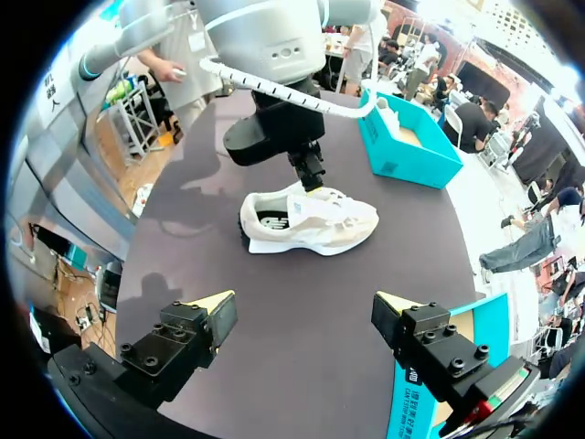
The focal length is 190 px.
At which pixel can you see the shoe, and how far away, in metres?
(311, 220), 0.316 metres

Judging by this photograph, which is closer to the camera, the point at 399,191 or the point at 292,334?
the point at 292,334

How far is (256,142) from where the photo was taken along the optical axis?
0.596ft

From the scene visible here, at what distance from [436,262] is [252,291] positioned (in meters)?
0.461

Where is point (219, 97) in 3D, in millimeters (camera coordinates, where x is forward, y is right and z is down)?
(684, -399, -592)

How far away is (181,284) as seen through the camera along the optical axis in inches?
12.72

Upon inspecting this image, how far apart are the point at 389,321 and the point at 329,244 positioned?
0.942ft

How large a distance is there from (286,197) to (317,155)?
0.147 metres

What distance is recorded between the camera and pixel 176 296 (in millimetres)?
309

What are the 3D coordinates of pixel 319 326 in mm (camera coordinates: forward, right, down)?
(328, 26, 193)

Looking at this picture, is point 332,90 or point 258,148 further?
point 332,90

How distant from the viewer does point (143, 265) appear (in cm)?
32.0

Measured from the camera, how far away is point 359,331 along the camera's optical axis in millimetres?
330

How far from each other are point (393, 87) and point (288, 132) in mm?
4642

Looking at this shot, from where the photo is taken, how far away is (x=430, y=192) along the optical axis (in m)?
0.549

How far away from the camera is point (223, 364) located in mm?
265

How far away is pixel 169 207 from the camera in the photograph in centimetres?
40.0

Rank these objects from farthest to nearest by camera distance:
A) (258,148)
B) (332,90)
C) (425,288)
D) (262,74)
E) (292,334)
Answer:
1. (332,90)
2. (425,288)
3. (292,334)
4. (258,148)
5. (262,74)
